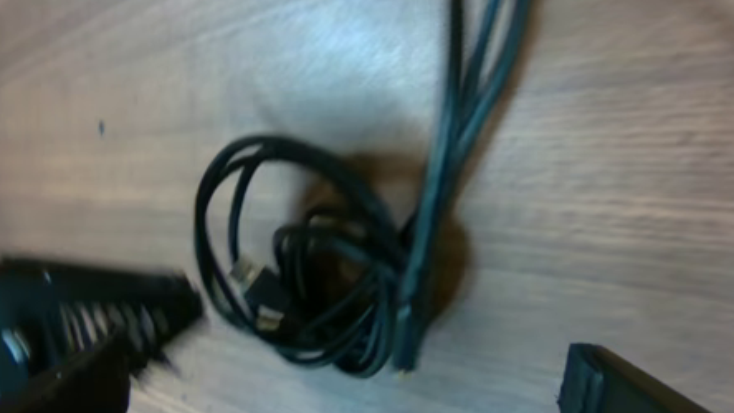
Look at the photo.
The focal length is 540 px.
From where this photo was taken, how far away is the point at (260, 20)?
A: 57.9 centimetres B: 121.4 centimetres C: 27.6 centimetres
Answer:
C
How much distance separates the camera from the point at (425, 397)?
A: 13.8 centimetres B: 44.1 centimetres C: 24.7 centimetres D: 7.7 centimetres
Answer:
C
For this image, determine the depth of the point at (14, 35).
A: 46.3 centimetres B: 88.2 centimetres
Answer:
A
